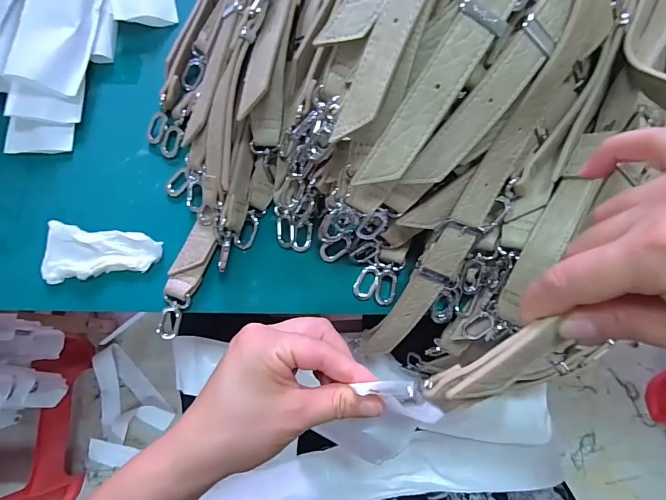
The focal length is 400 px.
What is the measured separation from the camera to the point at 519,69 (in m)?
0.231

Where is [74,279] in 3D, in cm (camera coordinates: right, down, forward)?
(-21.7, 2.5, 33.7)

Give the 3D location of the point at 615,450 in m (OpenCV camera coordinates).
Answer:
(0.698, 0.494, 0.988)

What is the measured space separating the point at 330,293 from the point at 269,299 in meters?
0.052

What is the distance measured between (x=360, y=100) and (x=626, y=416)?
1178mm

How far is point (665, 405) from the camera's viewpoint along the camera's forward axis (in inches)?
39.06

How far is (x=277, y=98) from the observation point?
0.311 metres

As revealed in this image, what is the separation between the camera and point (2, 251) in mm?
347

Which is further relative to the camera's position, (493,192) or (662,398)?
(662,398)

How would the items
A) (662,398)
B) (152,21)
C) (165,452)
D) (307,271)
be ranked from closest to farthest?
(165,452)
(307,271)
(152,21)
(662,398)

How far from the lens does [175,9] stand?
1.318ft

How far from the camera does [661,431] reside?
3.290 feet

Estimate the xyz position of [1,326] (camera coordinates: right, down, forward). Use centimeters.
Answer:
(-45.4, 10.5, 54.8)

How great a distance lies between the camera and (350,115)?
0.234 m

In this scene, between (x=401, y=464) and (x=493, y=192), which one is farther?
(x=401, y=464)

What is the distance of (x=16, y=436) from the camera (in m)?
1.138

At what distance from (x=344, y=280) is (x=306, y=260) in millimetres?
36

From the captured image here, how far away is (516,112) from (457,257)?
0.104 meters

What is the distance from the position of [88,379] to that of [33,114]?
2.871ft

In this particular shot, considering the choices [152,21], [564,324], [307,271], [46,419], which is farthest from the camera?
[46,419]

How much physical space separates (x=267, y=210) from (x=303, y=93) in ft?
0.349

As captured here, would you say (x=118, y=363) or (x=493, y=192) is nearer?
(x=493, y=192)

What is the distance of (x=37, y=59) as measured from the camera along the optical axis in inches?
13.75
